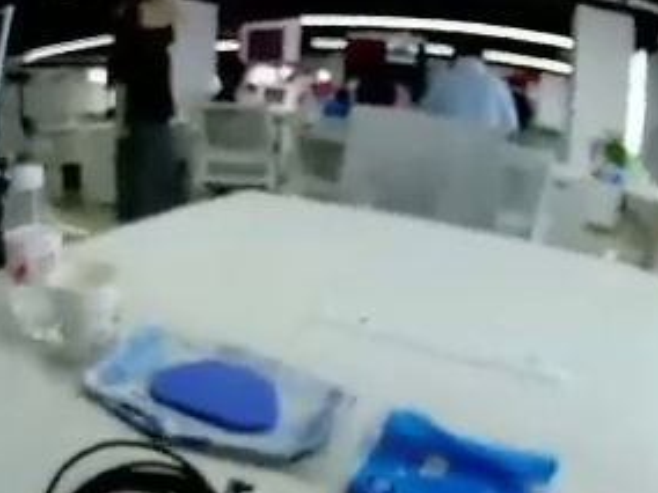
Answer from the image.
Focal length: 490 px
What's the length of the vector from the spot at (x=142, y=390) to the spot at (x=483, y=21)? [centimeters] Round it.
~622 cm
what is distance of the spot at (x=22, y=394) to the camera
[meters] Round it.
~0.34 m
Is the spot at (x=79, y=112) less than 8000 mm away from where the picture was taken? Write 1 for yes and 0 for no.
1
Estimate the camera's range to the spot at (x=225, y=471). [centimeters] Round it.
~30 cm
